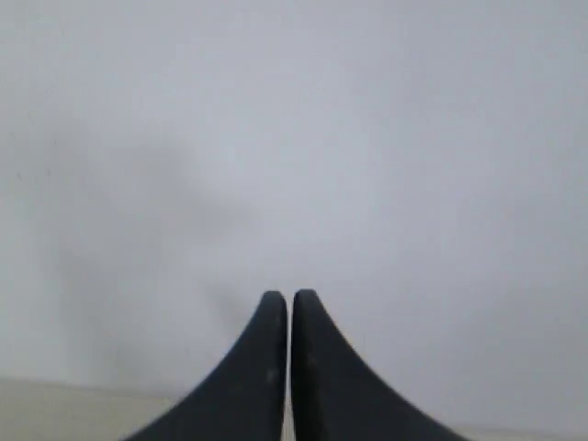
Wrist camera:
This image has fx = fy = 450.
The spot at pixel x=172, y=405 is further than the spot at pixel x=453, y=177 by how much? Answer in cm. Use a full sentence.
The distance from the camera to the spot at pixel x=172, y=405 minus the distance to the spot at pixel x=453, y=177 comes out to 11.8 centimetres.

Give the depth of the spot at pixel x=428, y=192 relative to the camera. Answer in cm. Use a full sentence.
Along the camera's viewing axis, the spot at pixel x=428, y=192 is 47.7 centimetres out.

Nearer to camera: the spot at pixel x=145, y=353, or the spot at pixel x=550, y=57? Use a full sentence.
In the depth comparison of the spot at pixel x=145, y=353 and the spot at pixel x=550, y=57, the closer one is the spot at pixel x=550, y=57.

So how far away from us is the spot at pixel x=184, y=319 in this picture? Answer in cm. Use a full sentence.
From the viewpoint of this photo, the spot at pixel x=184, y=319 is 56.8 centimetres away.

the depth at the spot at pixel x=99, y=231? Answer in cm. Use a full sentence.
The z-distance from the camera to the spot at pixel x=99, y=231 is 55.8 centimetres.

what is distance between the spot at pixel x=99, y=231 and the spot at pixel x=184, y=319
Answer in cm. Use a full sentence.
Taking depth into account, the spot at pixel x=99, y=231 and the spot at pixel x=184, y=319 are 15.0 centimetres apart.

